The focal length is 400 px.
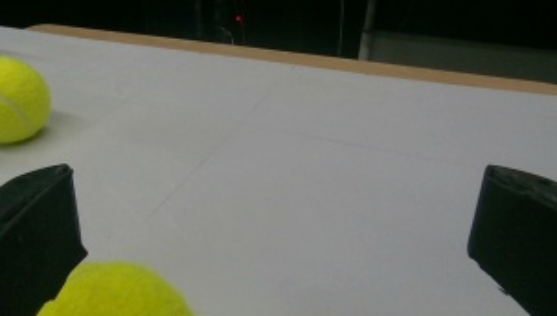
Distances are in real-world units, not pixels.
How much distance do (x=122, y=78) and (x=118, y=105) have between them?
70mm

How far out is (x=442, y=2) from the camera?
149.4 cm

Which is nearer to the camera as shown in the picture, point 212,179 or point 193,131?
point 212,179

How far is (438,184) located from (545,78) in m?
1.492

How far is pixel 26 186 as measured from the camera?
0.071 metres

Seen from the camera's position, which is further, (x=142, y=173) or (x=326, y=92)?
(x=326, y=92)

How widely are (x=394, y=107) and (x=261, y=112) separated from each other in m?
0.117

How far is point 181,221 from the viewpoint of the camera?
229 millimetres

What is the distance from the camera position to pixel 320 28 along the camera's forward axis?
168.3cm

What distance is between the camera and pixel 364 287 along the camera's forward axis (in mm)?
196

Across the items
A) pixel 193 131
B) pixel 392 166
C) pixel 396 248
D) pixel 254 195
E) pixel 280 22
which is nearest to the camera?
pixel 396 248

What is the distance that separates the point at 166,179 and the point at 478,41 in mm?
1539

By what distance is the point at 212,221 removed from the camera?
0.758ft

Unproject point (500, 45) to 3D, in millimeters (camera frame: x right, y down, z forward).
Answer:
(780, -399, 1493)

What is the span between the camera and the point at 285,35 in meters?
1.794

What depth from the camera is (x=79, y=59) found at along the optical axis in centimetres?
45.7

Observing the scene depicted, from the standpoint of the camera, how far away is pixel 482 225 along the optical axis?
8.9cm

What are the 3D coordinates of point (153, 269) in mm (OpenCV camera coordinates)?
(-64, 57, 198)

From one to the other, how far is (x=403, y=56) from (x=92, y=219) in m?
1.578

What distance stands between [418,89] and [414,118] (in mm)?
65

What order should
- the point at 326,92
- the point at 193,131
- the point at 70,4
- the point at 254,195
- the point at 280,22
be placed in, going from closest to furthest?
1. the point at 254,195
2. the point at 193,131
3. the point at 326,92
4. the point at 70,4
5. the point at 280,22

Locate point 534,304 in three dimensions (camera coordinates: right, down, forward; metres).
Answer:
(0.048, 0.028, 0.080)

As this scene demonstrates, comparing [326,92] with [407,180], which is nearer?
[407,180]
